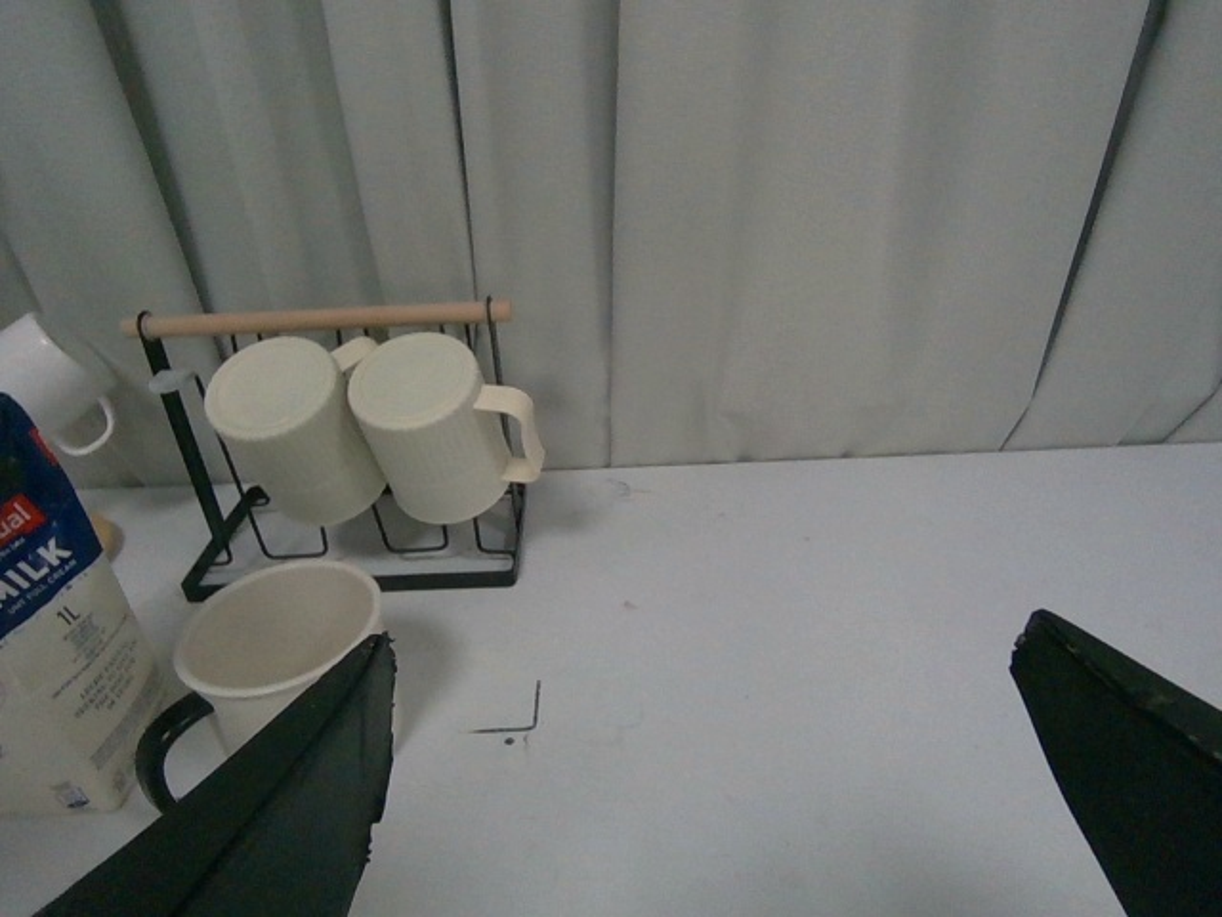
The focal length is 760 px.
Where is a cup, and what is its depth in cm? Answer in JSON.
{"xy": [426, 409], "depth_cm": 41.5}
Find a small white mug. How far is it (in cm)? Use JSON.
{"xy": [52, 377], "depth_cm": 47.0}
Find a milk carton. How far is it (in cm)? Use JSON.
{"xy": [83, 688], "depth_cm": 34.6}
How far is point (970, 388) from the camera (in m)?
0.604
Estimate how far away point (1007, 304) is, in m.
0.557
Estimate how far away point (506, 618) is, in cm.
48.7
